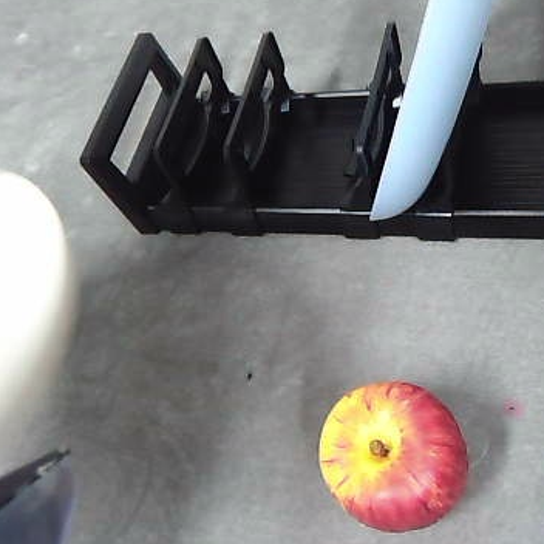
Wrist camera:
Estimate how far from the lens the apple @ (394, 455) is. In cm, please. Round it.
Somewhere near 32 centimeters.
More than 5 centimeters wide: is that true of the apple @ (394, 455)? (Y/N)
Y
